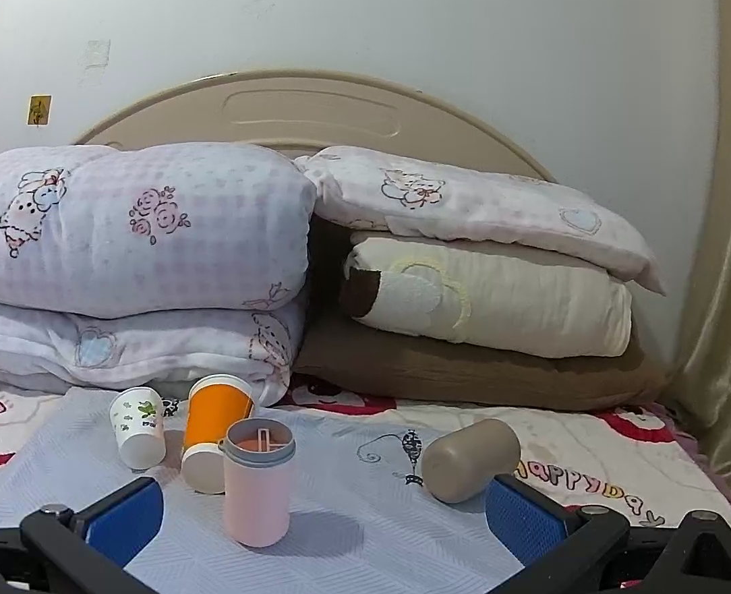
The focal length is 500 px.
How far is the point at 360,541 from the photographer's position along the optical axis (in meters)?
0.45

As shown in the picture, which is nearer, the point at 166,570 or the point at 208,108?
the point at 166,570

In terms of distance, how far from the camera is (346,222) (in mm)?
767

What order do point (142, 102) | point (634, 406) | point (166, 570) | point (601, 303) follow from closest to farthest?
point (166, 570), point (601, 303), point (634, 406), point (142, 102)

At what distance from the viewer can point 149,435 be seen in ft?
1.60

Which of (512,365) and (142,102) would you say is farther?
(142,102)

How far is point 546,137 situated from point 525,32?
0.28 meters

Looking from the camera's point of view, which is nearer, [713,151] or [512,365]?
[512,365]

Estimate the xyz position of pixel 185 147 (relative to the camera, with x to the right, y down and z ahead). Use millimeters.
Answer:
(-271, -237, 714)

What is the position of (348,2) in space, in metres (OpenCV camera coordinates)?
(-0.026, -0.731, 1.083)

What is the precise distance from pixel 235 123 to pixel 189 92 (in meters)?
0.14

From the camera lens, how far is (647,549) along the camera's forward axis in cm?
7.2

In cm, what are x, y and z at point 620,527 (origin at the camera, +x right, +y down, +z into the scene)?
(4.9, 4.1, 7.8)

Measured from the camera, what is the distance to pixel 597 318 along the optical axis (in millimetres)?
758

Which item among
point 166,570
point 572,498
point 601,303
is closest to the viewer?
point 166,570

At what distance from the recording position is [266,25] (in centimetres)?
109.8

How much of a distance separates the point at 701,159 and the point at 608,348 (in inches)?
33.46

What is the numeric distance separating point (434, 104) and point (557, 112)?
329mm

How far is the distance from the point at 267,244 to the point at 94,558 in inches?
22.99

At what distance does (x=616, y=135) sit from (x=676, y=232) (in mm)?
332

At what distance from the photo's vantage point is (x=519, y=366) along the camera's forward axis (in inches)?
31.09

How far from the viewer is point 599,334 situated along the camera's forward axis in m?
0.76

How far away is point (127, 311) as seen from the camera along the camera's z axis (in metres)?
0.65
